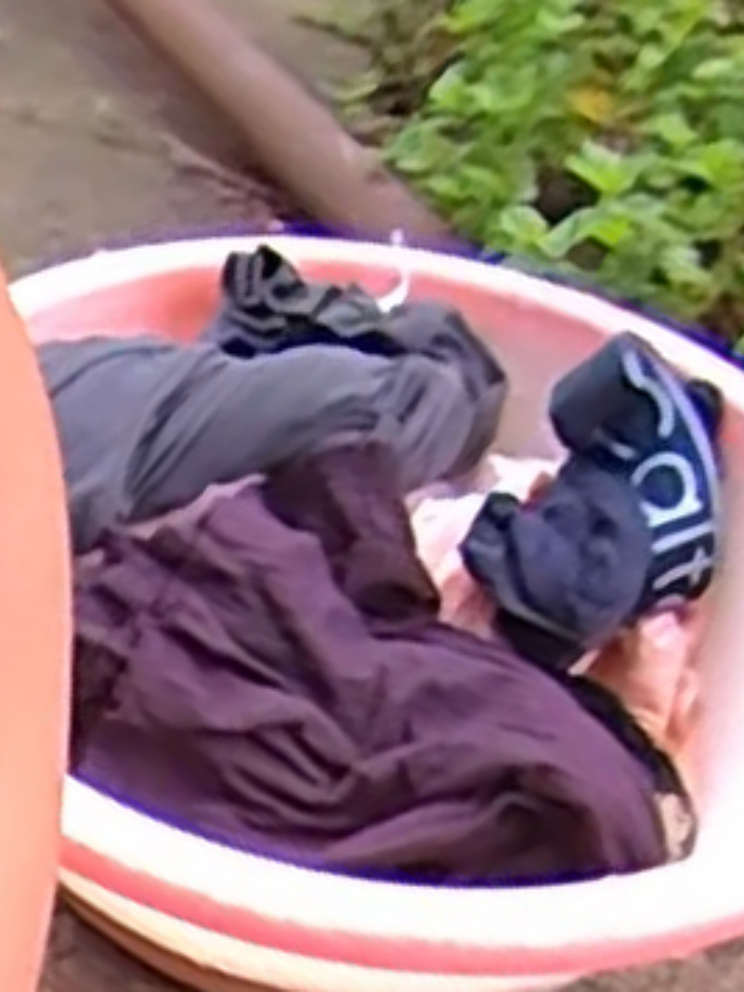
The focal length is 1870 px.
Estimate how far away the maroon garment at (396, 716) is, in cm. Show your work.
Opposite edges: (71, 764), (673, 764)
Real size ≈ 19.3 cm
Size in pixels = 673 - 71 = 602 px
Depth = focal length · real size / size in pixels = 1870 · 19.3 / 602 = 60.0 cm
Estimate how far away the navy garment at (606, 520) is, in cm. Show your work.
Opposite edges: (703, 380), (530, 658)
Real size ≈ 11.7 cm
Size in pixels = √((703 - 530)² + (658 - 380)²) = 327 px
Depth = focal length · real size / size in pixels = 1870 · 11.7 / 327 = 66.9 cm
